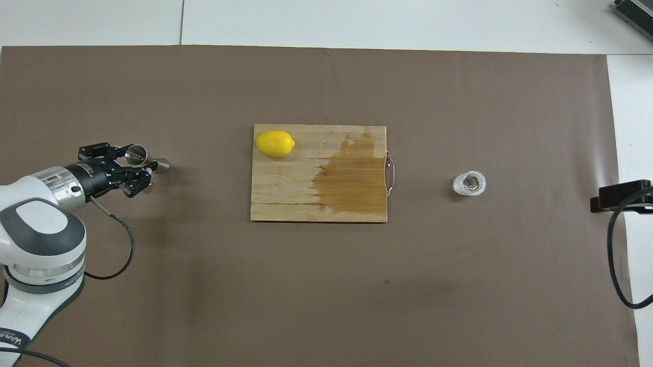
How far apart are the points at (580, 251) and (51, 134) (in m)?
1.36
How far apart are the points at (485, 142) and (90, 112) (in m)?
1.02
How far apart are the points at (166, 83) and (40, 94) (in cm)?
33.1
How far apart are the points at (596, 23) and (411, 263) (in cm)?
83.3
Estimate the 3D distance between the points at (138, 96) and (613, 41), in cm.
127.1
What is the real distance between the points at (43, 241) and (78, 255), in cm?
6.0
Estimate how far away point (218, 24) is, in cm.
93.8
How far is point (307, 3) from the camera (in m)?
0.96
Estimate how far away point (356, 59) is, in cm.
92.9
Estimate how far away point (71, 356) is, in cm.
81.2
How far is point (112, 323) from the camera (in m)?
0.82
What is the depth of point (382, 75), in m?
0.93
